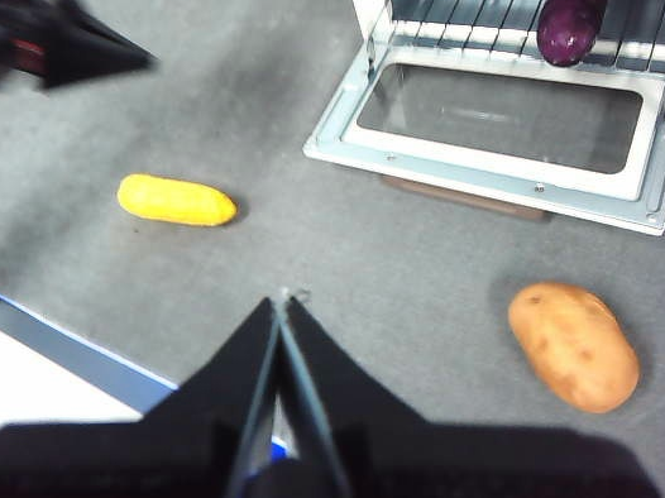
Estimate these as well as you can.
The potato is roughly 6 cm across.
